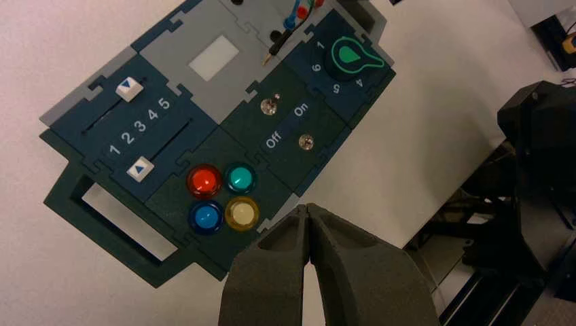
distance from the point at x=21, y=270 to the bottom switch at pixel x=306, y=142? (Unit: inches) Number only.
12.3

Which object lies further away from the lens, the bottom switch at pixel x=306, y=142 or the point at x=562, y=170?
point at x=562, y=170

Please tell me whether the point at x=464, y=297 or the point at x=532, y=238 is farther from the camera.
point at x=464, y=297

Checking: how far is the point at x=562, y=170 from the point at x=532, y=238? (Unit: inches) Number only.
3.6

